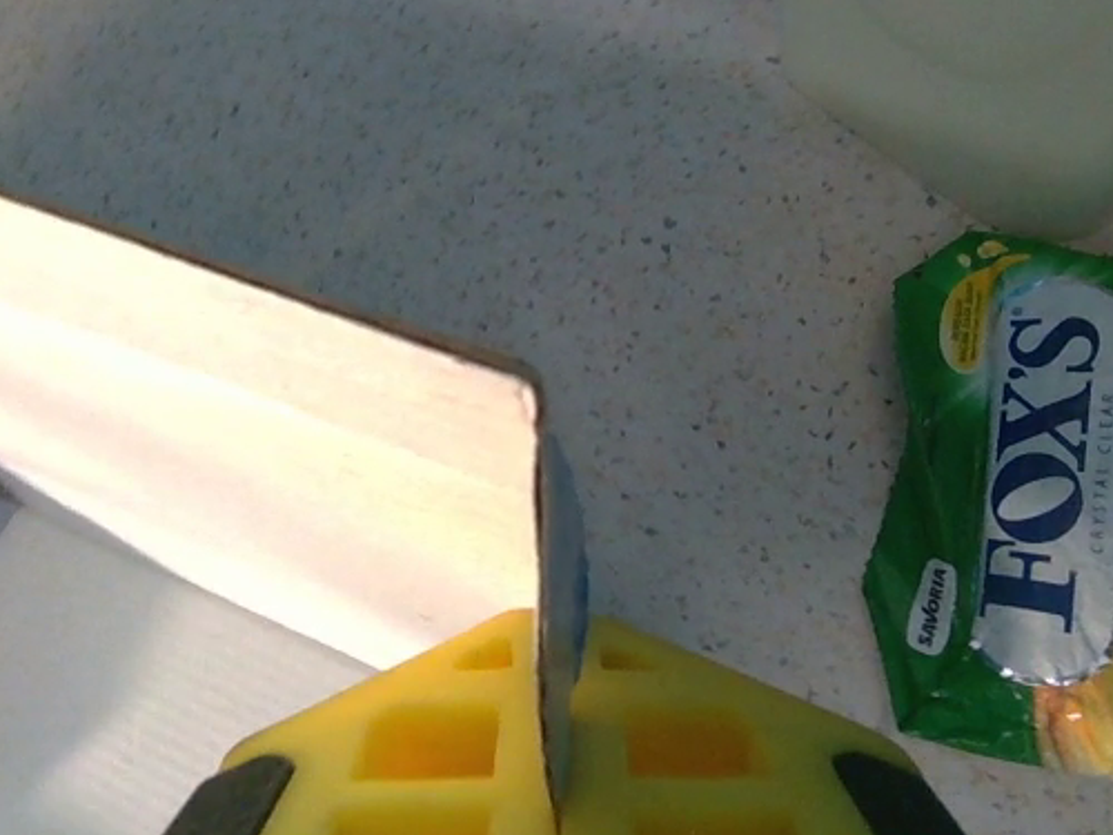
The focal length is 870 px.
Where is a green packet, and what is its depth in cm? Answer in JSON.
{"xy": [1060, 575], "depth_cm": 19.5}
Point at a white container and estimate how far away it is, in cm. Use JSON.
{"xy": [1036, 61], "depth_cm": 19.7}
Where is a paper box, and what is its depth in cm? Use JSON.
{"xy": [61, 662], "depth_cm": 25.0}
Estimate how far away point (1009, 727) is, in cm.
19.4
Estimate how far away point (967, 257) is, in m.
0.238
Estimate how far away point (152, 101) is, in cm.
33.4
